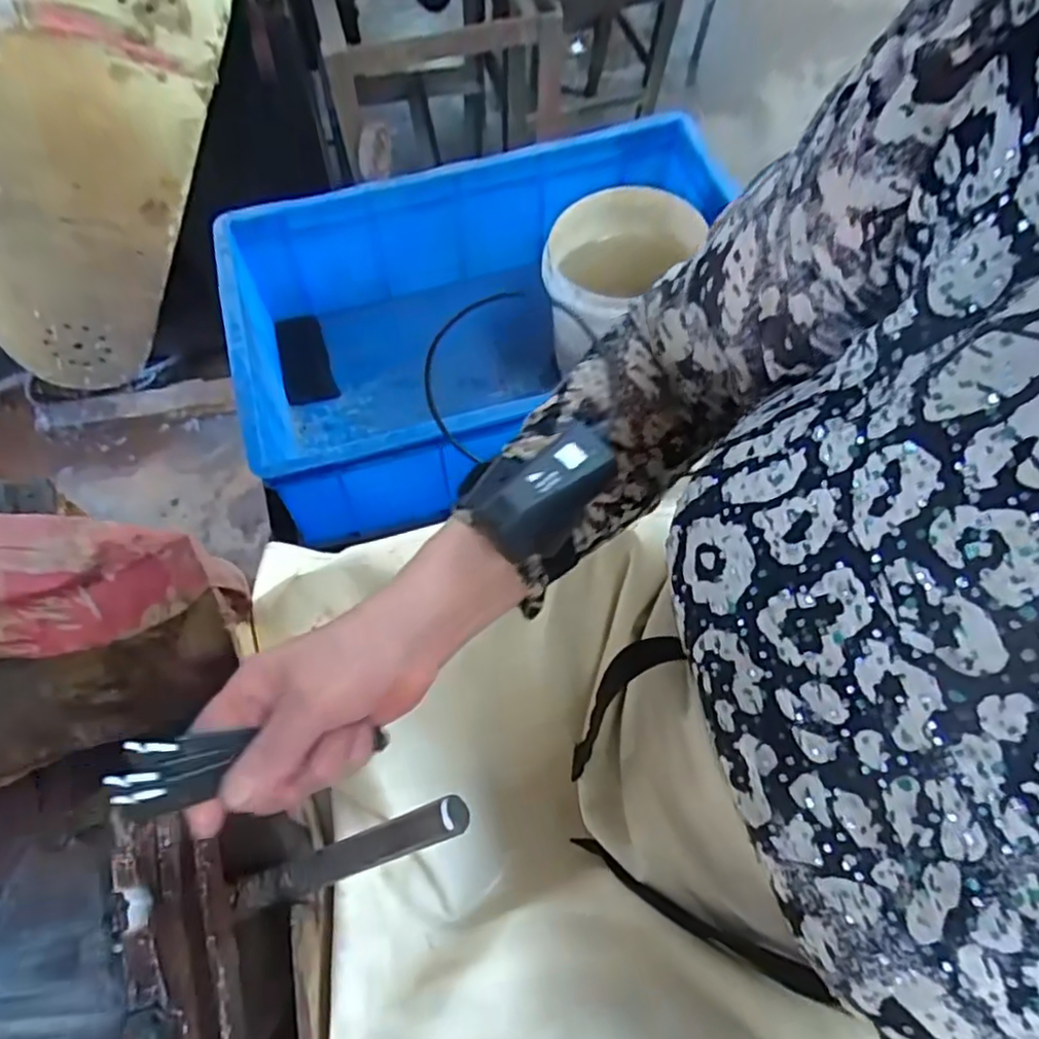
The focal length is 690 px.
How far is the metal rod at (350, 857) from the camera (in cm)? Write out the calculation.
Endpoints: (232, 907), (468, 810)
True size ~ 14.0 cm
Size in pixels = sqrt((468 - 232)**2 + (907 - 810)**2) = 255 px
Depth = focal length * true size / size in pixels = 690 * 14.0 / 255 = 37.9 cm
